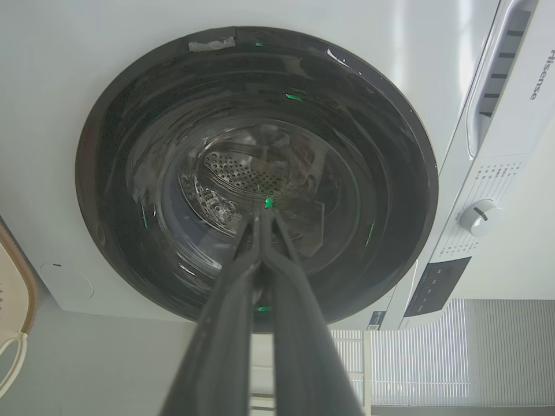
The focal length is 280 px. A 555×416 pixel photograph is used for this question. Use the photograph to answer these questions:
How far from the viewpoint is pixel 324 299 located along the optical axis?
0.498m

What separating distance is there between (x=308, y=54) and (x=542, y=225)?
0.534 m

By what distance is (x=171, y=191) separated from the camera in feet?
1.462

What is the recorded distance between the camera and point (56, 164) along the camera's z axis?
415mm

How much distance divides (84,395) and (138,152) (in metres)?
0.736

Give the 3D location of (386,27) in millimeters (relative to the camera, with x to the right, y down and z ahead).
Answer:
(119, -197, 302)

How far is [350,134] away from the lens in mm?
350

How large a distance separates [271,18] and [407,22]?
14.8 centimetres

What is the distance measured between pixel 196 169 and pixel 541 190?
56.8 centimetres

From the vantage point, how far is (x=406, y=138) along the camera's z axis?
34.1 centimetres

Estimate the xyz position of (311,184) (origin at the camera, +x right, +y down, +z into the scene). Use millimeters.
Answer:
(54, -38, 446)

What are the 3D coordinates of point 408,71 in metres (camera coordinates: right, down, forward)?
(0.152, -0.159, 0.325)

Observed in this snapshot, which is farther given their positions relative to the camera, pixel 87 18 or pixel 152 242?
pixel 152 242

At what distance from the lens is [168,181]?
0.428 meters

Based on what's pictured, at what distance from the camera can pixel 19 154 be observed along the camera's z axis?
0.409 m

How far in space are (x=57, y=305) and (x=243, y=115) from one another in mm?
634

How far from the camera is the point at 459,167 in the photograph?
397 mm

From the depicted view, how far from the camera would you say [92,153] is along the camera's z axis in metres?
0.361

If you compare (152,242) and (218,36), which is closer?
(218,36)

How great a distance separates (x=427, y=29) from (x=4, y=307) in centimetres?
68.4
